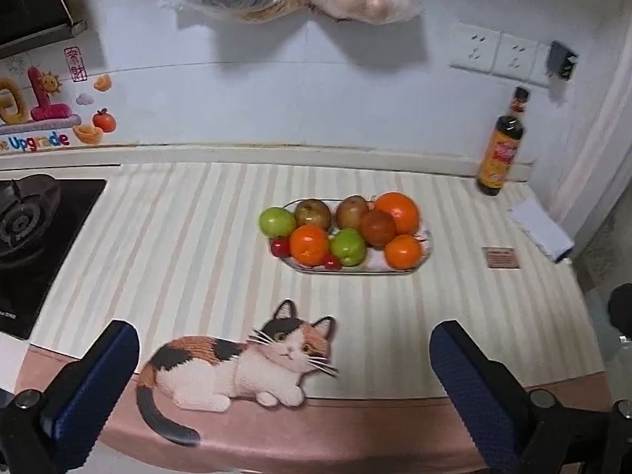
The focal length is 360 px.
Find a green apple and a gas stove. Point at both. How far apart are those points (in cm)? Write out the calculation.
Green apple: pixel (278, 222), depth ≈ 54.9 cm
Gas stove: pixel (7, 230), depth ≈ 60.4 cm
Gap across the image ≈ 58.9 cm
Depth gap = 60.4 - 54.9 = 5.5 cm
Straight-line distance = √(gap across the image² + depth gap²) = √(58.9² + 5.5²) = 59.2 cm
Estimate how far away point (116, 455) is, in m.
0.950
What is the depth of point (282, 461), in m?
0.379
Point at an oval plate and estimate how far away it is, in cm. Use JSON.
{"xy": [413, 268], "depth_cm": 53.1}
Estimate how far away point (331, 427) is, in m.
0.396
